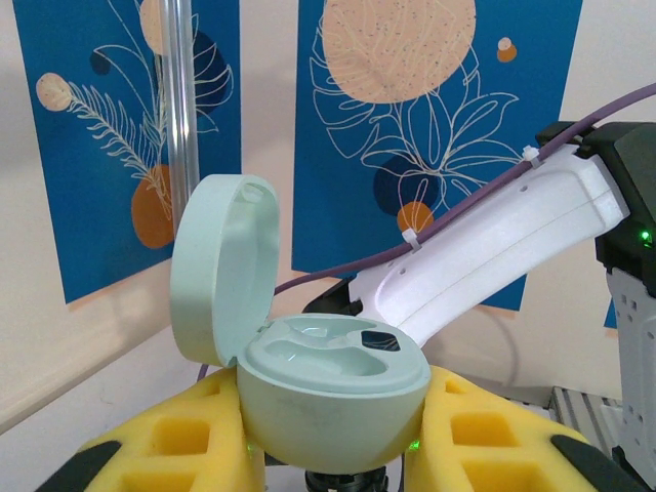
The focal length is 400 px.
Query: Say the depth of the spot at pixel (231, 328). I need it in m. Answer in JSON.
Result: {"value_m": 0.089}
Query: Checking: how far is the spot at pixel (611, 318) from my camera right now (m)? Answer in JSON.
Result: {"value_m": 0.623}
Query: The spot at pixel (239, 149) — depth (m)? Answer in JSON.
Result: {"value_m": 0.772}
